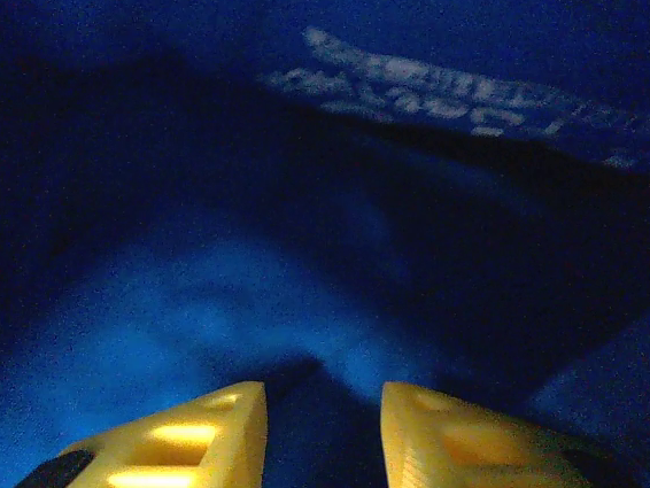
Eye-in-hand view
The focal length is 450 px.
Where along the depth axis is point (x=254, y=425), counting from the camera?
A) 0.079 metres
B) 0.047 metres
A
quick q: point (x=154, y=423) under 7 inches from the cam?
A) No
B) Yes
B
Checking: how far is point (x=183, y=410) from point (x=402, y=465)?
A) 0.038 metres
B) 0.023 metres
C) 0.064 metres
A
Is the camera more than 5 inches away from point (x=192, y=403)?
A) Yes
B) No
B
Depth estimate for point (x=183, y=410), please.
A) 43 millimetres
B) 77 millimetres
B
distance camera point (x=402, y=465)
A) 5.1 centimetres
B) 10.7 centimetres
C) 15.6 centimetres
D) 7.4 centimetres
D
